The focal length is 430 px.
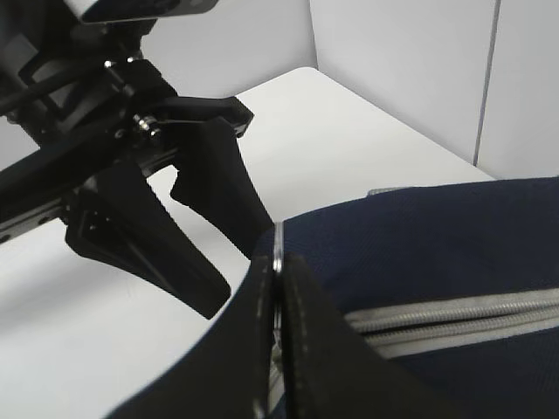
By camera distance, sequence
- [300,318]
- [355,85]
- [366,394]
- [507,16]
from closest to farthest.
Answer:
[366,394]
[300,318]
[507,16]
[355,85]

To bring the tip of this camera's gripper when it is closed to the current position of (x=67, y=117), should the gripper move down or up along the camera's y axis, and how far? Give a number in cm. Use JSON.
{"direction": "up", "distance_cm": 6.3}

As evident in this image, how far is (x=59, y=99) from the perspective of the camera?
21.0cm

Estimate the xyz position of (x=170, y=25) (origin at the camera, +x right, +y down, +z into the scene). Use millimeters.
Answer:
(-180, -272, 699)

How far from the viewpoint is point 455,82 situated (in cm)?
50.6

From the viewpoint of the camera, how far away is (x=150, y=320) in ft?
1.515

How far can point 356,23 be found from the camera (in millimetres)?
656

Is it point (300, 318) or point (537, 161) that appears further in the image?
point (537, 161)

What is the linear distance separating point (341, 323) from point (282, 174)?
0.530 meters

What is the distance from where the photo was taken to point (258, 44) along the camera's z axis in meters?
0.788

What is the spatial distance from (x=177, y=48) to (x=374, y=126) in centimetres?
35.4

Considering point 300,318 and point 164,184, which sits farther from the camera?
point 164,184

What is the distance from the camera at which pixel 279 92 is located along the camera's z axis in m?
0.797

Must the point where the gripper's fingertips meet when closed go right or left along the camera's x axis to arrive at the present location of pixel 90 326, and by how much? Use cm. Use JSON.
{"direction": "left", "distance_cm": 20.8}

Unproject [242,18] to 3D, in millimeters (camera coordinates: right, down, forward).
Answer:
(-68, -303, 746)

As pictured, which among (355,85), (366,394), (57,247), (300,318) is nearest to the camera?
(366,394)

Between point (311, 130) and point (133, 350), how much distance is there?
0.404 m

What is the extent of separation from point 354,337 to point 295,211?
467 millimetres

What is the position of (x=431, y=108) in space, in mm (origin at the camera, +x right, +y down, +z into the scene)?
(198, -112, 568)

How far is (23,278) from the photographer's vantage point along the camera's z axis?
0.557 m

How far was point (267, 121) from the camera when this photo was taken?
72.9 centimetres

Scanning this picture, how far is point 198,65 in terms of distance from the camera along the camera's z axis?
0.759 meters

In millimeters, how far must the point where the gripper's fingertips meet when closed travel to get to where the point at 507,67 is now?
410

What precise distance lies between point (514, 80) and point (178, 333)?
423 millimetres

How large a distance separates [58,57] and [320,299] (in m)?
0.185

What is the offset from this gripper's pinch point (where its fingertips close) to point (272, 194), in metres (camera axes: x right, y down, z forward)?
(-0.012, -0.025, 0.461)
